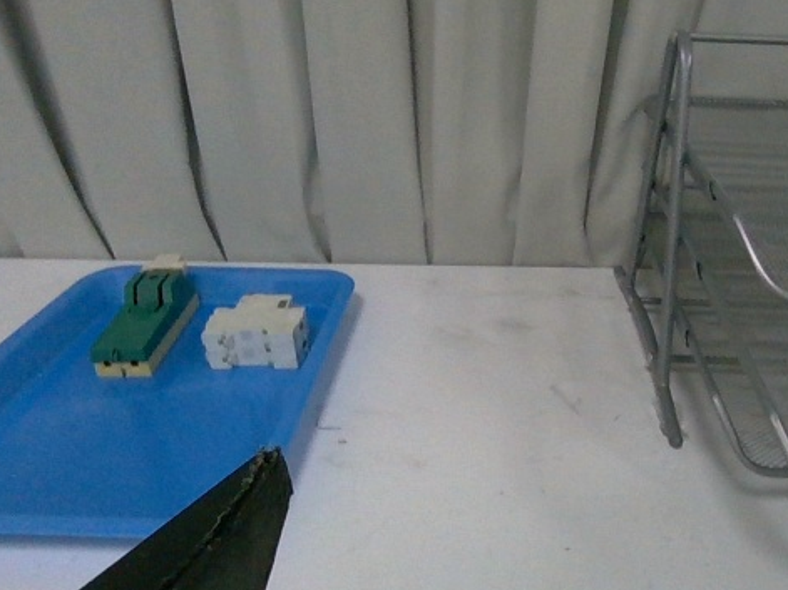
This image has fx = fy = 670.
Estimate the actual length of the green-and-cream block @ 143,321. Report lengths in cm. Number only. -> 12.0
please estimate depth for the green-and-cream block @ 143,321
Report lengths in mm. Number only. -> 584
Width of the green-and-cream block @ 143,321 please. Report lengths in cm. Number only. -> 5.7
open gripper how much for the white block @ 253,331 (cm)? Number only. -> 8.5
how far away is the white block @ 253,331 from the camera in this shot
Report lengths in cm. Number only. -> 56.1
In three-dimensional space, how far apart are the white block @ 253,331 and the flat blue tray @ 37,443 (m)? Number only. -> 0.175
